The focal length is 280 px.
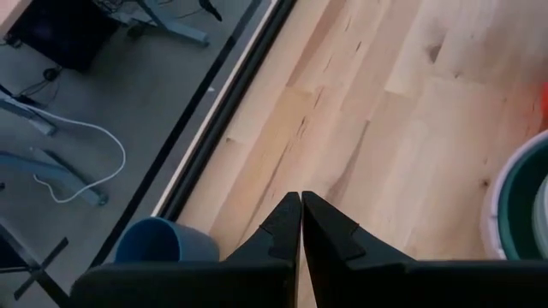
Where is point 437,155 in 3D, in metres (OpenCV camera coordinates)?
(0.184, -0.002, 0.315)

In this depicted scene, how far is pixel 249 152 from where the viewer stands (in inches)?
15.15

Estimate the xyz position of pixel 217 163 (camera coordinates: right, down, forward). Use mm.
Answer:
(-84, 10, 394)

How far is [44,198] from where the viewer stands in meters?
1.826

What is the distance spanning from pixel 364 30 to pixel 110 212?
1729mm

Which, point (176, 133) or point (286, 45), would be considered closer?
point (286, 45)

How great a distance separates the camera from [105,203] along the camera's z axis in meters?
1.655

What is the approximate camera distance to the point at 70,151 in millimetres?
1881

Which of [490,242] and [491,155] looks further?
[491,155]

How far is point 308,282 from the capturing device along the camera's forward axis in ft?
1.022

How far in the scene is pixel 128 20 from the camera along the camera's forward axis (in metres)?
2.074

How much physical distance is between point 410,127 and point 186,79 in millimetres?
1676

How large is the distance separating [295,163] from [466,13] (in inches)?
11.72

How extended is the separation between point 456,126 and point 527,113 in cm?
7.1

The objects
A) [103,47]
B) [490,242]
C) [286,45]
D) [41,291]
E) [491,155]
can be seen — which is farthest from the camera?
[103,47]

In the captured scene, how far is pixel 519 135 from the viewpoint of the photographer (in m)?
0.298

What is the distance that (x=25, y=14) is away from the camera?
171.8 centimetres

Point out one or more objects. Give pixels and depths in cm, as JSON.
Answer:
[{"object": "small blue cup", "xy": [161, 245], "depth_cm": 31.6}]
